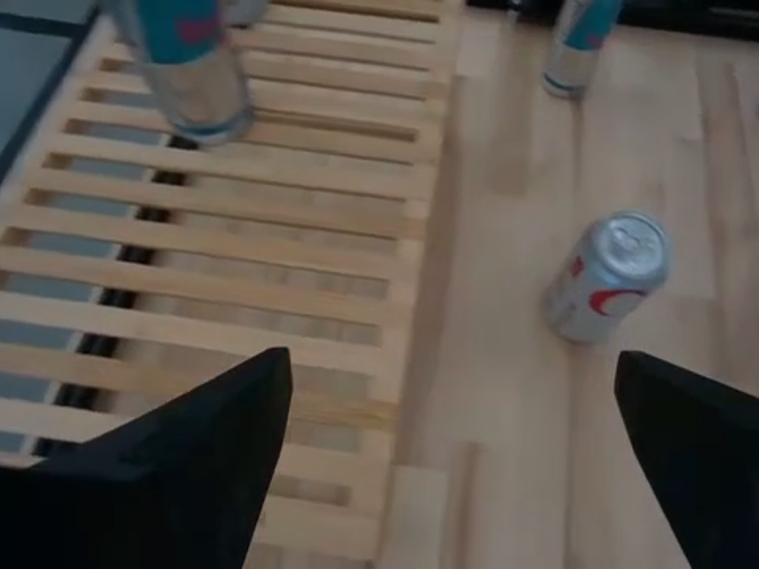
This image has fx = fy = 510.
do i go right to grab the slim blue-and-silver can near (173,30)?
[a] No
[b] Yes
a

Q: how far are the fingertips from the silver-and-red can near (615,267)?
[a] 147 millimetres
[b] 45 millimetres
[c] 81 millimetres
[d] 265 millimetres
d

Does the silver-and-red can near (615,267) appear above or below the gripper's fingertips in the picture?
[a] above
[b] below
a

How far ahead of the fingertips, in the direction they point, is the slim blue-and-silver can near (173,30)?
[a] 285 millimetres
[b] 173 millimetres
b

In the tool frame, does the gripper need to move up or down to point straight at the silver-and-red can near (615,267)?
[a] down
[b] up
a

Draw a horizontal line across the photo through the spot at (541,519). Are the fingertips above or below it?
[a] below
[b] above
b

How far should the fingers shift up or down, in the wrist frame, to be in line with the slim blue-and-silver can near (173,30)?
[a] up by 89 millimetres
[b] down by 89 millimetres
a

